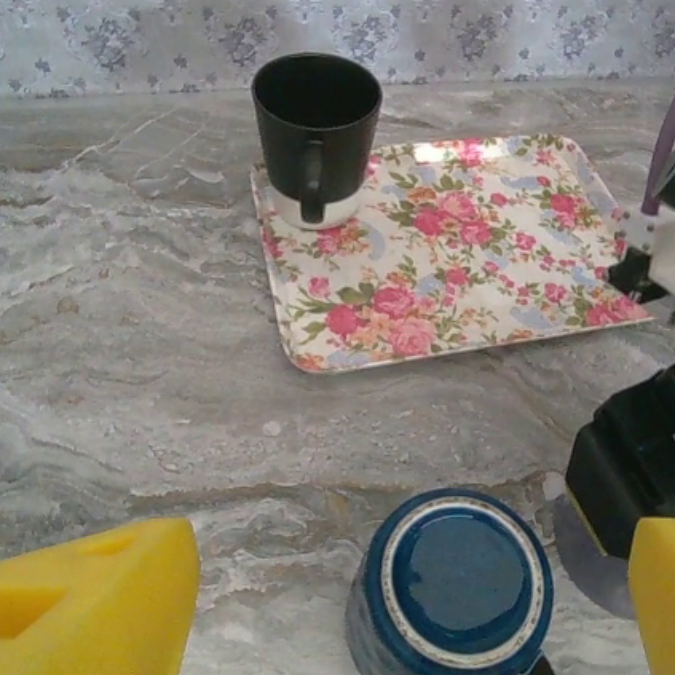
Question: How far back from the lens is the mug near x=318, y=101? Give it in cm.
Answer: 46.0 centimeters

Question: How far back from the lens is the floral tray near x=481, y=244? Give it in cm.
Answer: 49.7 centimeters

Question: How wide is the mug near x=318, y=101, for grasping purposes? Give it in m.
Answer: 0.078 meters

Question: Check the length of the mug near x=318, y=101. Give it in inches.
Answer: 4.8 inches

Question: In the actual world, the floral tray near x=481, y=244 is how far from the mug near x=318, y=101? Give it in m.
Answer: 0.164 meters

